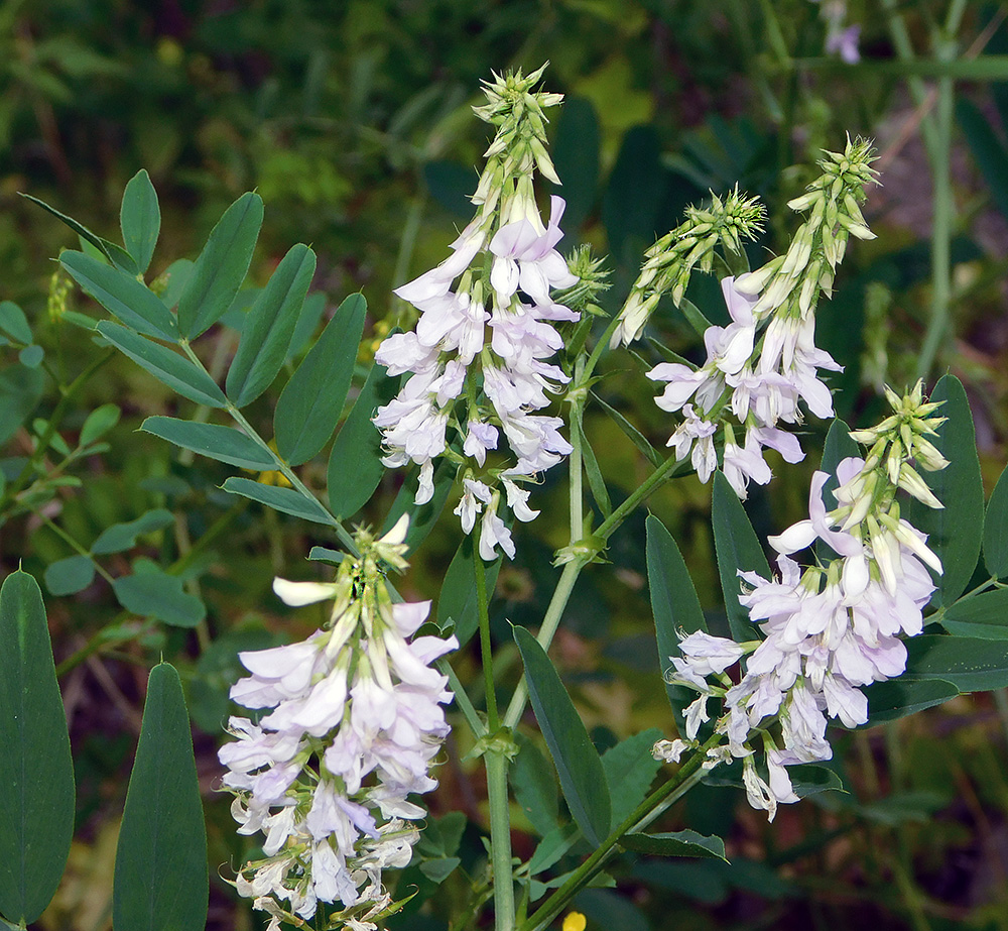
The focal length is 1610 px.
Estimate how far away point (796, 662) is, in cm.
27.5
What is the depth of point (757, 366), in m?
0.296
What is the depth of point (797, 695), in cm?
28.0
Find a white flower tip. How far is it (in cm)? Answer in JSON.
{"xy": [301, 591], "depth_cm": 26.1}
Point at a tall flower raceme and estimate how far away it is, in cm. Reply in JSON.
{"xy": [487, 331], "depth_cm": 29.9}
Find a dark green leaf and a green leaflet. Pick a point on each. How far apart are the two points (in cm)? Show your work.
Dark green leaf: pixel (954, 494), depth ≈ 32.1 cm
Green leaflet: pixel (567, 741), depth ≈ 30.1 cm
Offset across the image ≈ 9.1 cm
Depth offset = 32.1 − 30.1 = 2.0 cm
Total distance = √(offset across the image² + depth offset²) = √(9.1² + 2.0²) = 9.3 cm
